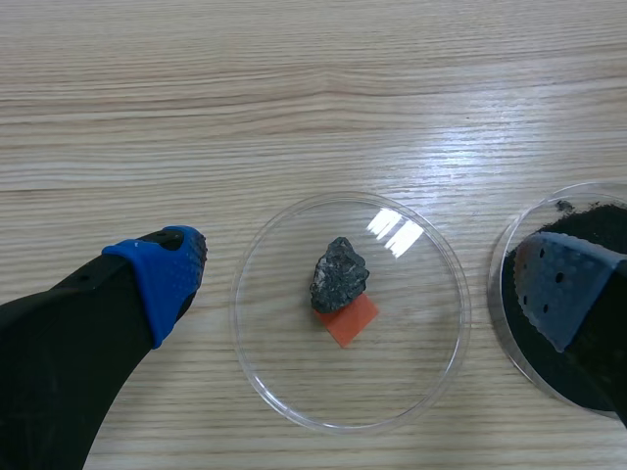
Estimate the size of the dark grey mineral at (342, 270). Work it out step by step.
True size ≈ 2.4 cm
Endpoints: (312, 296), (360, 256)
Size in the image = √((360 − 312)² + (296 − 256)²) = 62 px
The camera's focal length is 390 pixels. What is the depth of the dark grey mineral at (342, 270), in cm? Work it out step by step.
Depth = focal length × true size / size in the image = 390 × 2.4 / 62 = 15.1 cm
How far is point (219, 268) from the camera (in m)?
0.161
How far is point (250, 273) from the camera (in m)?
0.161
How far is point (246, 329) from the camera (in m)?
0.156
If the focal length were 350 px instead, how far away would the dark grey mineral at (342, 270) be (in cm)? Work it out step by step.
Depth = focal length × true size / size in the image = 350 × 2.4 / 62 = 13.5 cm
